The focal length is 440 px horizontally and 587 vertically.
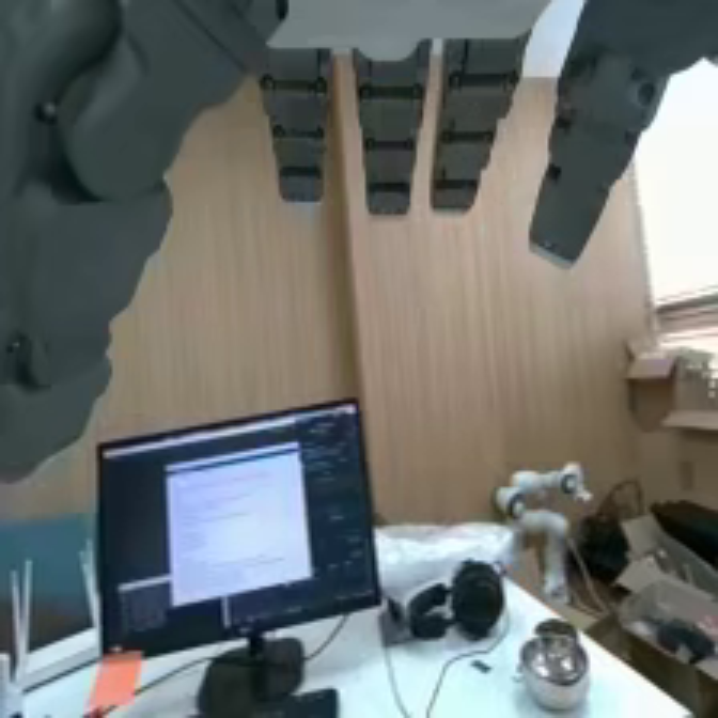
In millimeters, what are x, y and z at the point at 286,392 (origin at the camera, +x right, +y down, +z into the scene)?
(-451, 157, 2590)

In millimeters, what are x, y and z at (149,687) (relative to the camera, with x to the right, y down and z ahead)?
(-448, 520, 908)

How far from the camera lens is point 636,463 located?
3098 millimetres

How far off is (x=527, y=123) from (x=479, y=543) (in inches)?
107.04

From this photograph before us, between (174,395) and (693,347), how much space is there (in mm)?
3231

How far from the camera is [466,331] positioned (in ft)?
9.17

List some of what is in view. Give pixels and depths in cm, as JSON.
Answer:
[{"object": "black-framed monitor", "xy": [242, 530], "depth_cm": 88.8}]

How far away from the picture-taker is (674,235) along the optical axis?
2967mm

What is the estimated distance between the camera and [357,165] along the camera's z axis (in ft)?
8.86

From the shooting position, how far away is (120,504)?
2.867ft

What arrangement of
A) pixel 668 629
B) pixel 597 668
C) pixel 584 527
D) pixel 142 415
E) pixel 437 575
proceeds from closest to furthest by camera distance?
pixel 597 668 < pixel 437 575 < pixel 668 629 < pixel 142 415 < pixel 584 527

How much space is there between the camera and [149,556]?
0.86m

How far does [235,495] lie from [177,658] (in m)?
0.35

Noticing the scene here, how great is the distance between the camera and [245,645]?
979 mm

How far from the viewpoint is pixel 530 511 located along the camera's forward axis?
2656 millimetres

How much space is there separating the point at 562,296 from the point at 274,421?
266.4 cm

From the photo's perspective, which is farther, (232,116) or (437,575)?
(232,116)

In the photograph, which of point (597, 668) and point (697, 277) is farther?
point (697, 277)
